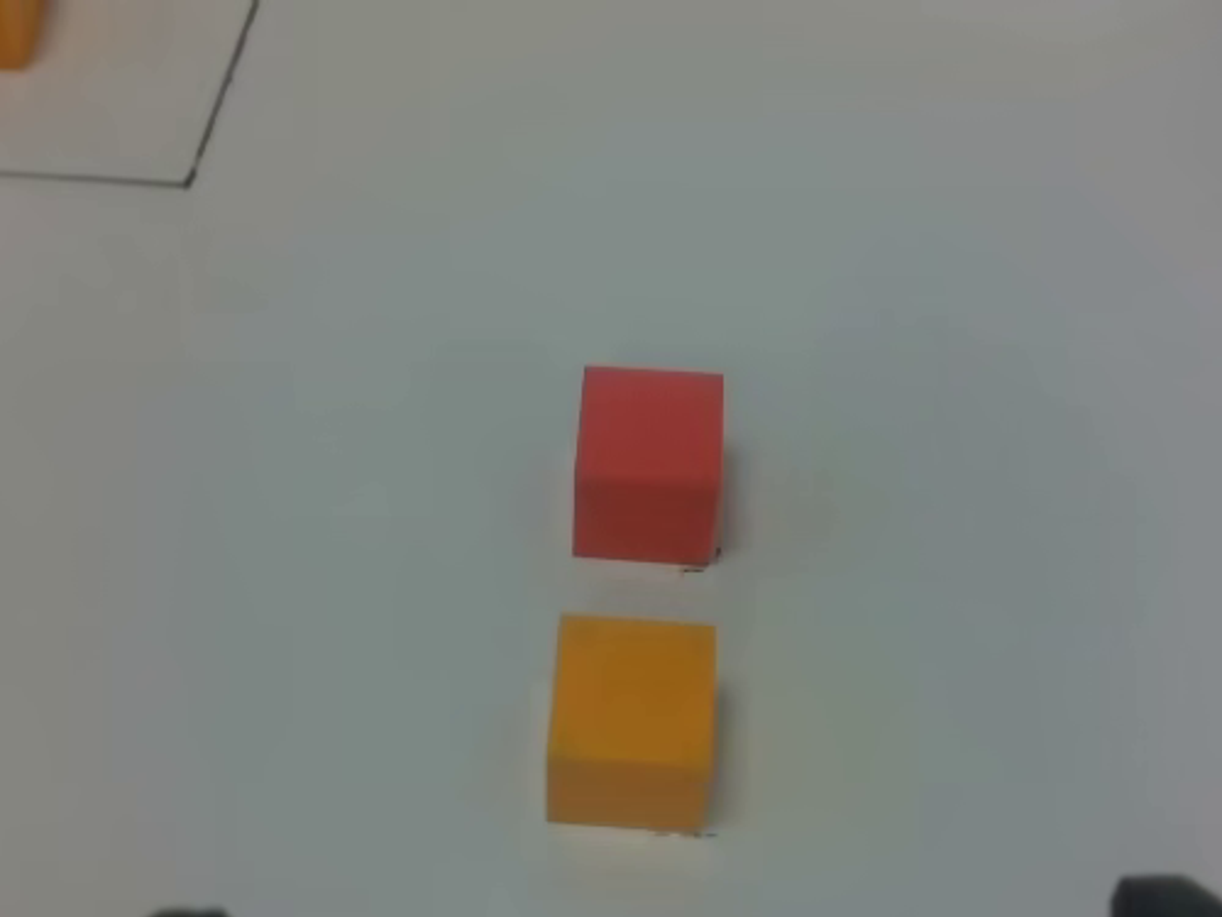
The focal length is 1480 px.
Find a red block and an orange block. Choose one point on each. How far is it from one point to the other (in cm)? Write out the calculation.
Red block: pixel (651, 426), depth ≈ 41.7 cm
Orange block: pixel (631, 744), depth ≈ 36.3 cm
Difference in the image plane ≈ 8.4 cm
Depth difference = 41.7 - 36.3 = 5.4 cm
Total distance = sqrt(difference in the image plane^2 + depth difference^2) = sqrt(8.4^2 + 5.4^2) = 10.0 cm
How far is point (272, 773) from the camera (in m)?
0.398
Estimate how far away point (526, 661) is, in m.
0.421
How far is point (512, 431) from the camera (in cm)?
46.8
